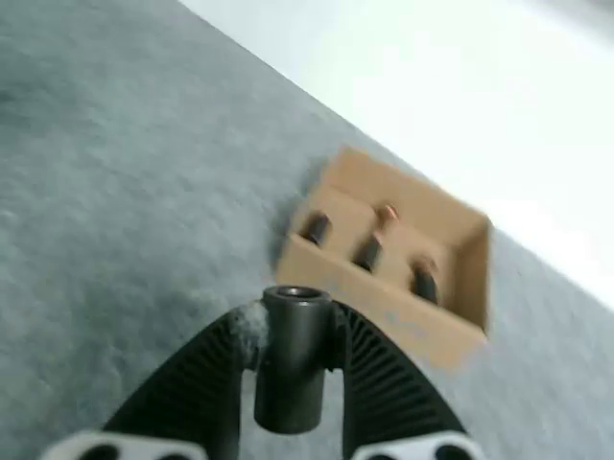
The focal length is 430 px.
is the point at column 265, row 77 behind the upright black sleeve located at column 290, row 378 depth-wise Yep
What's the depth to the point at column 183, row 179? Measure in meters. Roughly 0.379 m from the viewpoint.
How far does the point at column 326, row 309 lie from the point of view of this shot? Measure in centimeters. 11.3 cm, roughly.
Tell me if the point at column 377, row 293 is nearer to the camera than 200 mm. Nope
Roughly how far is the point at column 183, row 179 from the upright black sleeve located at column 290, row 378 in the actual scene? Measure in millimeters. Best guess: 302 mm.
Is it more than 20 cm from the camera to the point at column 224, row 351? Nope
